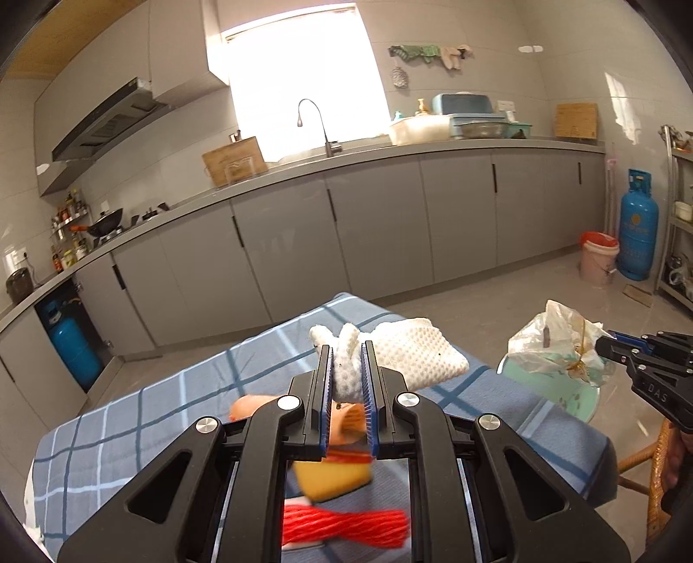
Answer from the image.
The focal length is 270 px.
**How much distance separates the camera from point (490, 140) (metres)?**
About 1.018 metres.

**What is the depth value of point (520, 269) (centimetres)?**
Looks like 137.4 centimetres.

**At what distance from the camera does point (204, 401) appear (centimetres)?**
34.3 centimetres.

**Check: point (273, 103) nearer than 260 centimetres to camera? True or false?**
True

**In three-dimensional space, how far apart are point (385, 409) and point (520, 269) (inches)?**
Around 66.5 inches.

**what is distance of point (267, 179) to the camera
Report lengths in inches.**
Maybe 40.7 inches.

